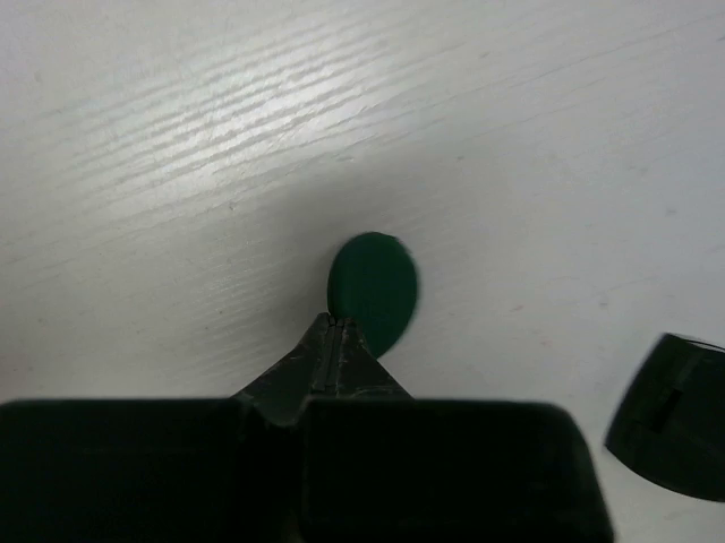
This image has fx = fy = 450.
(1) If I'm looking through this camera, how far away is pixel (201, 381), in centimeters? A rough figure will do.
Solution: I'd estimate 18 centimeters.
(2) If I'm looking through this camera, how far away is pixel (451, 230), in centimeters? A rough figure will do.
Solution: I'd estimate 18 centimeters.
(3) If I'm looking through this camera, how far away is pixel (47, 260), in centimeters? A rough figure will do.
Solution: I'd estimate 16 centimeters.
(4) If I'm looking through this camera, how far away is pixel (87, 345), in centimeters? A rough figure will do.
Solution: I'd estimate 17 centimeters.
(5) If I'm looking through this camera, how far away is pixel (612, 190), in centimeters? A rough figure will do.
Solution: I'd estimate 18 centimeters.
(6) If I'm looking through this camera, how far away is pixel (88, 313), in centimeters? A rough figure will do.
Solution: I'd estimate 16 centimeters.
